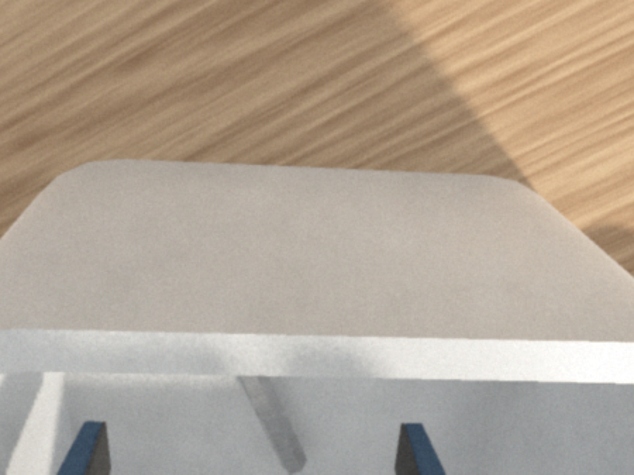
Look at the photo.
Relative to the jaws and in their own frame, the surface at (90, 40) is 1.4 in to the left, 3.4 in up and 1.2 in forward.
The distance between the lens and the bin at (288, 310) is 3.3 in.
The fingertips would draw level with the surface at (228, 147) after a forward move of 1.2 in.
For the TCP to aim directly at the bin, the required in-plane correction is 0.3 in to the right and 2.2 in up.
